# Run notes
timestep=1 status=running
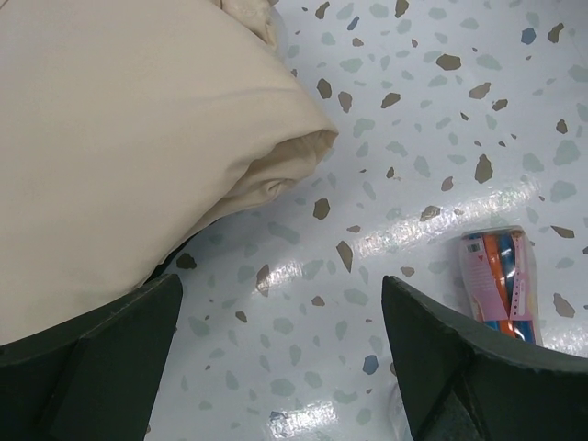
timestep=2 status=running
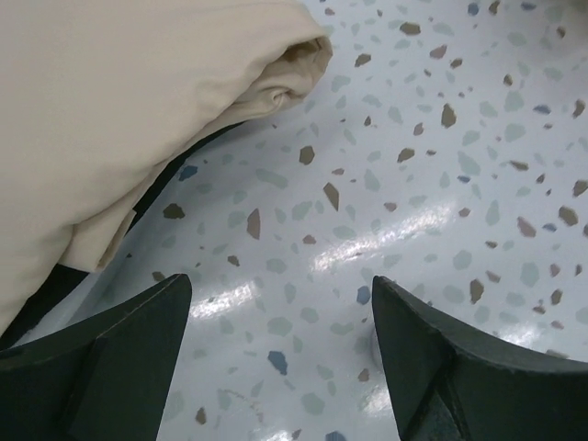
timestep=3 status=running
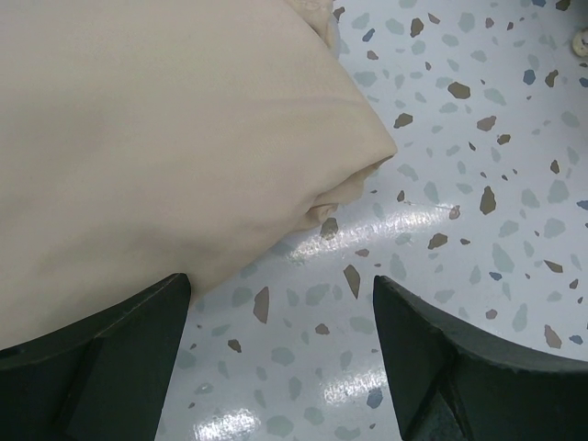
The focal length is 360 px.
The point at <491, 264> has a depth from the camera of 29.9 cm.
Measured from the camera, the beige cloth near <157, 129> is 14.4 cm away.
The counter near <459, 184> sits 30.7 cm from the camera.
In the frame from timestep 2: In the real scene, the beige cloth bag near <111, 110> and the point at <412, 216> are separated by 24.6 cm, point to point.
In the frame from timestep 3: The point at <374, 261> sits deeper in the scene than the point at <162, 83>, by 14.1 cm.
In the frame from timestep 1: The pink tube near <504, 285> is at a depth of 24.5 cm.
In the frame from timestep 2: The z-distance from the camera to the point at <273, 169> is 32.9 cm.
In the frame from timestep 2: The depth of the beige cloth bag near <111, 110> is 17.7 cm.
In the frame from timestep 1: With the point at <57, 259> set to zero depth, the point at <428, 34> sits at 15.4 cm.
